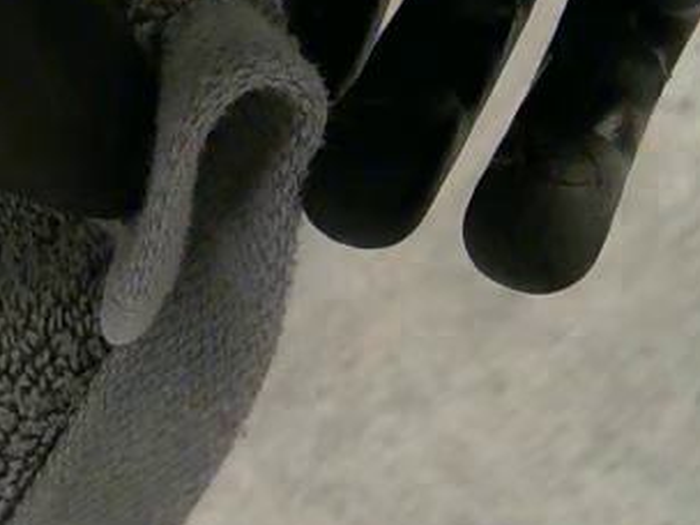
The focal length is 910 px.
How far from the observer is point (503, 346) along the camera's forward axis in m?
0.678

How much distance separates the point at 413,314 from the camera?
0.698m

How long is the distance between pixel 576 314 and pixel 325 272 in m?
0.189

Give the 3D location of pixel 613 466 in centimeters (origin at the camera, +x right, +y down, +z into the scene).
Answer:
(18.2, 14.3, 65.2)

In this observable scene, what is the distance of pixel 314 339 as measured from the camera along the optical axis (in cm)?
71.7

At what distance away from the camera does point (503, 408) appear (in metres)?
0.675

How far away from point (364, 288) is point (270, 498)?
18.3cm

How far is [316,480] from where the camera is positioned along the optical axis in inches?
27.79

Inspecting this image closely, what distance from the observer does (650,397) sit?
2.133 feet

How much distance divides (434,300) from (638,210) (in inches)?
6.15

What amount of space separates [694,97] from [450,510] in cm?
33.9

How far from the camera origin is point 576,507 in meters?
0.656

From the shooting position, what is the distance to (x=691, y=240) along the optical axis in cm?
65.2

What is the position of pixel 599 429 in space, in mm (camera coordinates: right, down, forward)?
(174, 118, 657)

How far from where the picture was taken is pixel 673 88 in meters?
0.663

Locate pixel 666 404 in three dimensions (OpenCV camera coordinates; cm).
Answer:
(21.5, 9.8, 64.7)
